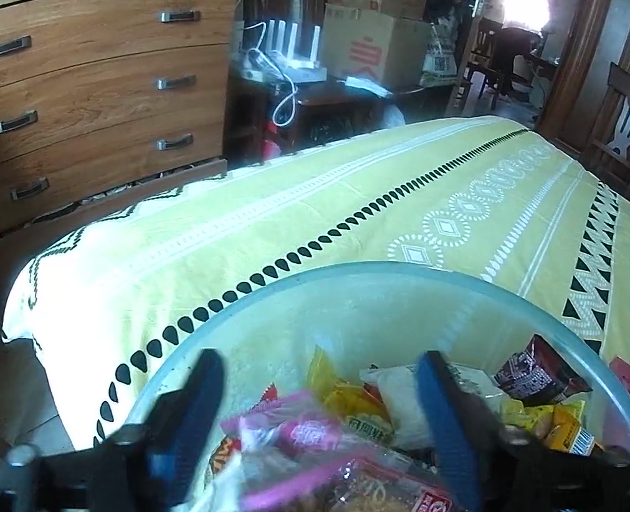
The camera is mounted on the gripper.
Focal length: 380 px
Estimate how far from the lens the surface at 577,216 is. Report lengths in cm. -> 69.8
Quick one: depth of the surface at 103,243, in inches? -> 13.8
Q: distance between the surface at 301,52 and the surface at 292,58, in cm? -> 6.8
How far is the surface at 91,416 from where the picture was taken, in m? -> 0.245
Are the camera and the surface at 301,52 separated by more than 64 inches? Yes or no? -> No
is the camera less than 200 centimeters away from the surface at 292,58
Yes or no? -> Yes
